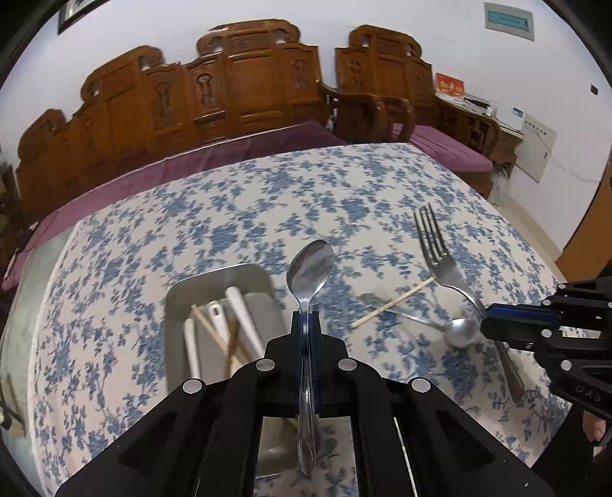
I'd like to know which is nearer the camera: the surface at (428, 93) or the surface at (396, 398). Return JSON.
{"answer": "surface at (396, 398)"}

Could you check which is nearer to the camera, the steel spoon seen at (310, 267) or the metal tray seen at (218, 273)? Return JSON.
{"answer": "steel spoon"}

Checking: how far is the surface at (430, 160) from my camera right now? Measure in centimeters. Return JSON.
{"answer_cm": 56.8}

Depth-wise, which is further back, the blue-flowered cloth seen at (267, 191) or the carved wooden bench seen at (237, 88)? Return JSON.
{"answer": "carved wooden bench"}

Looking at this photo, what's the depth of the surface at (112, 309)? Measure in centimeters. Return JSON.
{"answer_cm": 26.9}

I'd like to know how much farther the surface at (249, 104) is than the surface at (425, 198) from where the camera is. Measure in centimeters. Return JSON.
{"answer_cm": 52.7}

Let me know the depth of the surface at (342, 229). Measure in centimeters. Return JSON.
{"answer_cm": 36.9}

